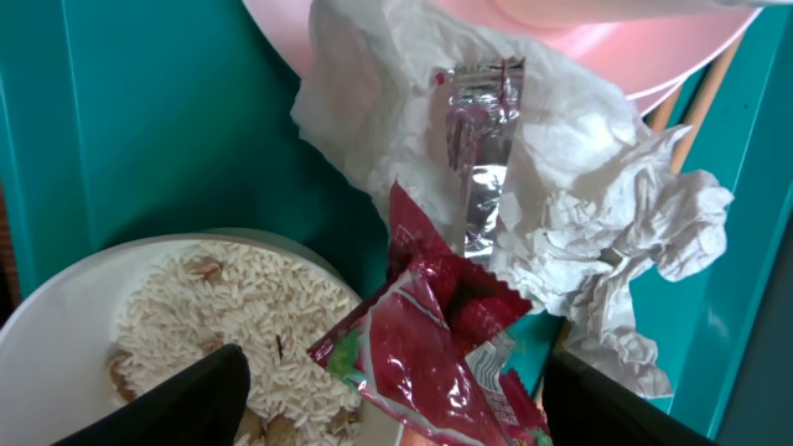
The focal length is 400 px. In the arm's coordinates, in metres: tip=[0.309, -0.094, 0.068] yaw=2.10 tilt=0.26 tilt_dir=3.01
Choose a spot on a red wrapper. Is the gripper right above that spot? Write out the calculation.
Red wrapper: pixel (394, 351)
Spot straight below the gripper: (393, 366)
Error right in the image ≈ 0.001 m
Error up in the image ≈ 0.003 m
Image right, in the arm's axes = (cos(yaw), sin(yaw)) = (cos(2.10), sin(2.10)) = (-0.505, 0.863)
Image up, in the arm's axes = (-sin(yaw), cos(yaw)) = (-0.863, -0.505)
Move = error right × image right + error up × image up = 0.001 × (-0.505, 0.863) + 0.003 × (-0.863, -0.505) = (-0.003, -0.001) m
New position = tip + move = (0.309, -0.094) + (-0.003, -0.001) = (0.306, -0.095) m
Distance to move = √((-0.003)² + (-0.001)²) = 0.003 m
Lined up (within 0.02 m)? 0.003 < 0.02, so yes
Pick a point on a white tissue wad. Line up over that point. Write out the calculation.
White tissue wad: pixel (604, 216)
Spot straight below the gripper: (393, 366)
Error right in the image ≈ 0.059 m
Error up in the image ≈ 0.032 m
Image right, in the arm's axes = (cos(yaw), sin(yaw)) = (cos(2.10), sin(2.10)) = (-0.505, 0.863)
Image up, in the arm's axes = (-sin(yaw), cos(yaw)) = (-0.863, -0.505)
Move = error right × image right + error up × image up = 0.059 × (-0.505, 0.863) + 0.032 × (-0.863, -0.505) = (-0.057, 0.035) m
New position = tip + move = (0.309, -0.094) + (-0.057, 0.035) = (0.252, -0.059) m
Distance to move = √((-0.057)² + 0.035²) = 0.067 m
Lined up to begin with (within 0.02 m)? 0.067 ≥ 0.02, so no
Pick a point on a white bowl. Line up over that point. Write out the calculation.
White bowl: pixel (58, 330)
Spot straight below the gripper: (393, 366)
Error right in the image ≈ -0.098 m
Error up in the image ≈ -0.007 m (measured in the arm's xy plane; from this camera angle, the point appears above the landing spot)
Image right, in the arm's axes = (cos(yaw), sin(yaw)) = (cos(2.10), sin(2.10)) = (-0.505, 0.863)
Image up, in the arm's axes = (-sin(yaw), cos(yaw)) = (-0.863, -0.505)
Move = error right × image right + error up × image up = -0.098 × (-0.505, 0.863) + (-0.007) × (-0.863, -0.505) = (0.056, -0.081) m
New position = tip + move = (0.309, -0.094) + (0.056, -0.081) = (0.365, -0.175) m
Distance to move = √(0.056² + (-0.081)²) = 0.098 m
Lined up to begin with (within 0.02 m)? 0.098 ≥ 0.02, so no
